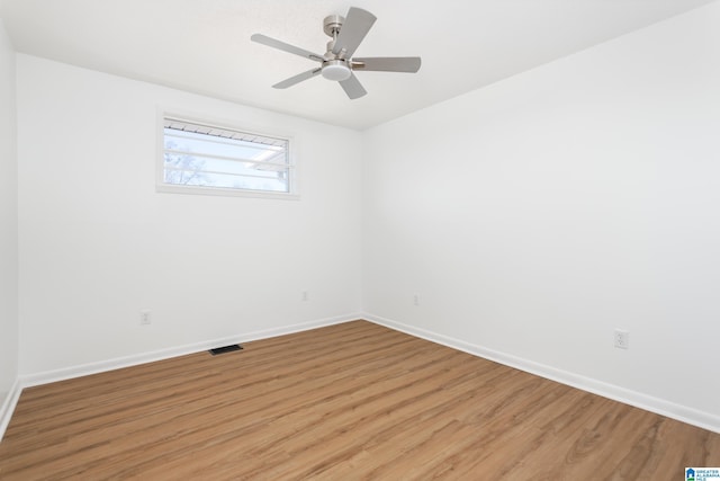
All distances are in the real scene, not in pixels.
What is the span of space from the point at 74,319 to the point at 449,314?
3.32m

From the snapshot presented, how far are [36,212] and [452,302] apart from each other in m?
3.64

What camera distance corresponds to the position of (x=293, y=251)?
13.3 feet

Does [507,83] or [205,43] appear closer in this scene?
[205,43]

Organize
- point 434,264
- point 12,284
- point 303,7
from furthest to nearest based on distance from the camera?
point 434,264
point 12,284
point 303,7

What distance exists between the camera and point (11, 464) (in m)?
1.71

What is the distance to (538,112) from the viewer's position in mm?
2828

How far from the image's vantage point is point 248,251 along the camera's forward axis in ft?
12.2

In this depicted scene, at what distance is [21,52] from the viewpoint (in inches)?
101

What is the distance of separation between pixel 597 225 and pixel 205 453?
2.89 metres

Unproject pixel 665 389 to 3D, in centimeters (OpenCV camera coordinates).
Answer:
(195, 95, 220)

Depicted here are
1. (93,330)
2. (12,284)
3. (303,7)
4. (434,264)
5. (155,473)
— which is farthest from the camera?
(434,264)

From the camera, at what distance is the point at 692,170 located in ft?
6.91

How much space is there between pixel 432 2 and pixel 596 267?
2.10 metres

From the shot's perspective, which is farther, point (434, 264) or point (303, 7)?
point (434, 264)

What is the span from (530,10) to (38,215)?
12.3 ft

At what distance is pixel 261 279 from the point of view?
150 inches

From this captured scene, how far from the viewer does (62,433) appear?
6.54 feet

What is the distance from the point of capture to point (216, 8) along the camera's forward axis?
207 centimetres

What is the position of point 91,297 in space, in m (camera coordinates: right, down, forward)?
(-2.22, 0.47, 2.85)

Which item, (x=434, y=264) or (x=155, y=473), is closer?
(x=155, y=473)

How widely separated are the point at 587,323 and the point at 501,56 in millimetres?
2110

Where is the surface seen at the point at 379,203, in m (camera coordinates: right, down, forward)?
(0.25, -0.47, 4.40)
